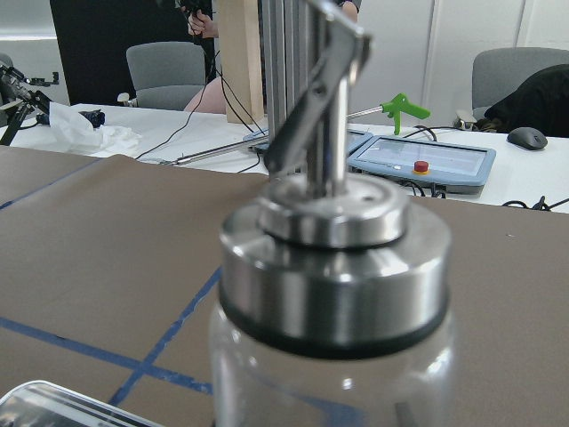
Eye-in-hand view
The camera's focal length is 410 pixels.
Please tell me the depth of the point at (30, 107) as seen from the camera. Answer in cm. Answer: 109.6
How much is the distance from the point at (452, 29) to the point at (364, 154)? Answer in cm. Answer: 158.4
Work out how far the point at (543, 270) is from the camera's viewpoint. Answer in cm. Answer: 45.0
